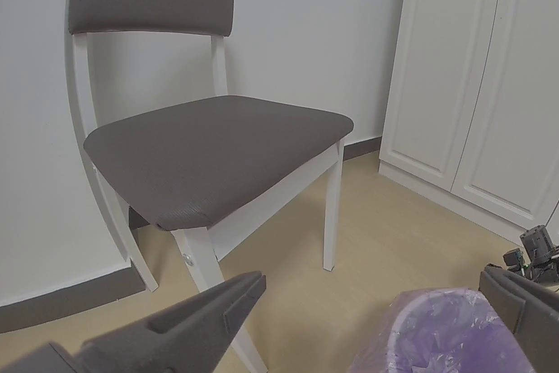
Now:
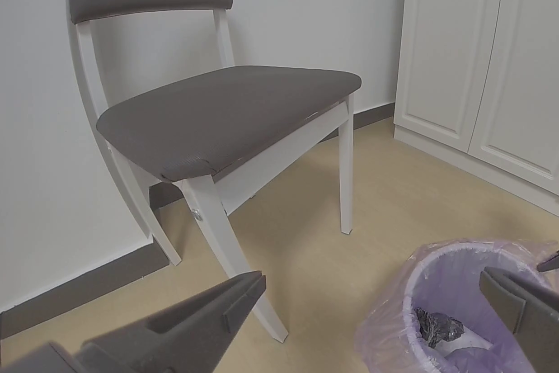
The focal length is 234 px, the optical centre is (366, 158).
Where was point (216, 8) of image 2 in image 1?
[214, 35]
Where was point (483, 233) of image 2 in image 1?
[465, 272]
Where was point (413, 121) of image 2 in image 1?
[398, 158]
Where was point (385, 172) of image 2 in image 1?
[368, 207]
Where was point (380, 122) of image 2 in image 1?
[365, 156]
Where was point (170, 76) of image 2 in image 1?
[160, 96]
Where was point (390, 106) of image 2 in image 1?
[376, 141]
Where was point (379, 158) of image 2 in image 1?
[363, 193]
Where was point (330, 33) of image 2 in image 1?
[322, 66]
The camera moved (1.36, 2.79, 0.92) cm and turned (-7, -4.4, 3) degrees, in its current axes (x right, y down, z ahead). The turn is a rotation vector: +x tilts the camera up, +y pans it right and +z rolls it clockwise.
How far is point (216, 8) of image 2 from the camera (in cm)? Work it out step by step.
In image 1: (214, 35)
Lens distortion: too large to triangulate
Depth ≈ 46.0 cm
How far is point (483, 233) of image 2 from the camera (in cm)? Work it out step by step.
In image 1: (465, 272)
Lens distortion: too large to triangulate
Depth ≈ 67.1 cm
